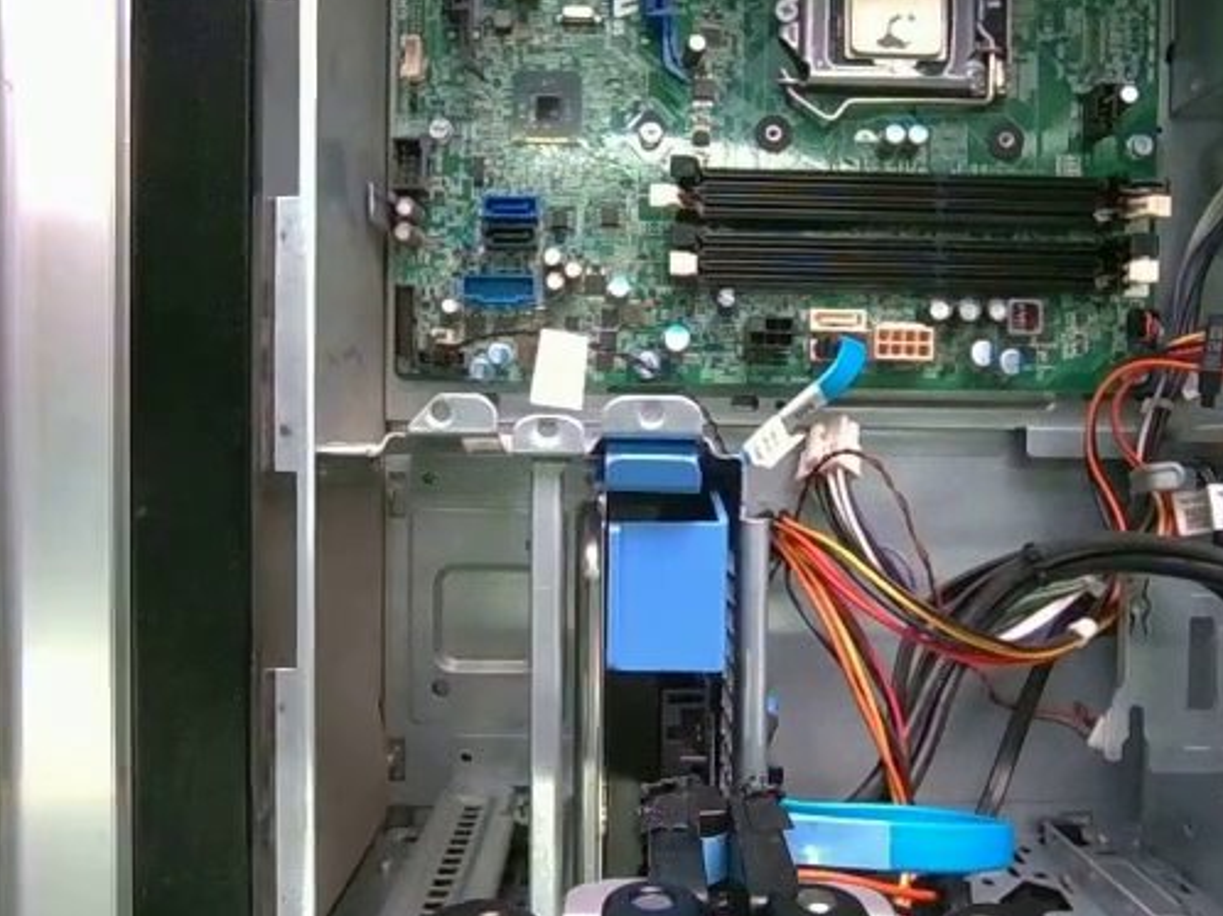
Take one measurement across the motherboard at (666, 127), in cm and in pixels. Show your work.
Actual size ≈ 25.2 cm
Endpoints: (391, 127), (1157, 127)
Size in the image = 1157 − 391 = 766 px
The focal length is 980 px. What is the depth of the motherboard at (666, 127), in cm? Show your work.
Depth = focal length × actual size ÷ size in the image = 980 × 25.2 ÷ 766 = 32.2 cm
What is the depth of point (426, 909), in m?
0.239
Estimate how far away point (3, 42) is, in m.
0.324
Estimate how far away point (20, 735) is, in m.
0.328
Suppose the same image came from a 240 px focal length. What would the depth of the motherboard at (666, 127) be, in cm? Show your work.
Depth = focal length × actual size ÷ size in the image = 240 × 25.2 ÷ 766 = 7.9 cm
